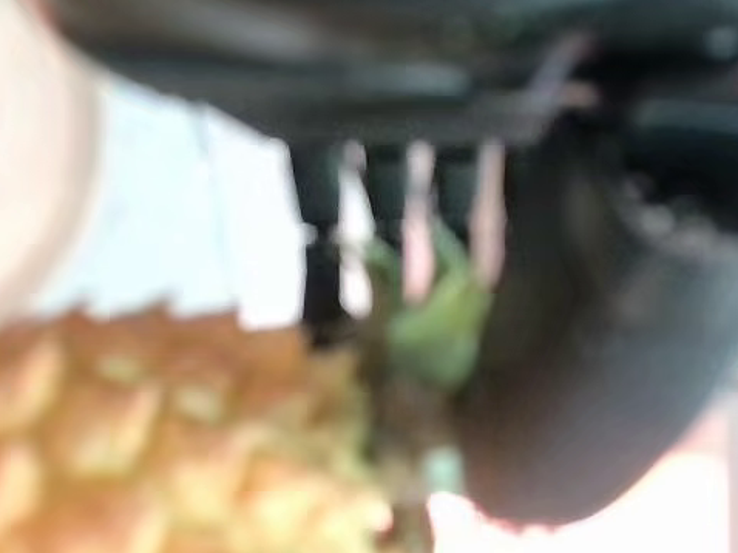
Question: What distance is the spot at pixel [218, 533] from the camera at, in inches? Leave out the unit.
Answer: 3.0

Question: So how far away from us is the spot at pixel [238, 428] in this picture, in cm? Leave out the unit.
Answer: 8.0

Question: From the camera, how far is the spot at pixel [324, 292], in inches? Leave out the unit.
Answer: 4.9

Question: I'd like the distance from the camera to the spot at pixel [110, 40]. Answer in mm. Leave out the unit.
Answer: 54

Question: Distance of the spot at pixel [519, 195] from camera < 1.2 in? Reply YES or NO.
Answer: NO

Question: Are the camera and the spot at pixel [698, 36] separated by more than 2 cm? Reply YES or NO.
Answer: YES

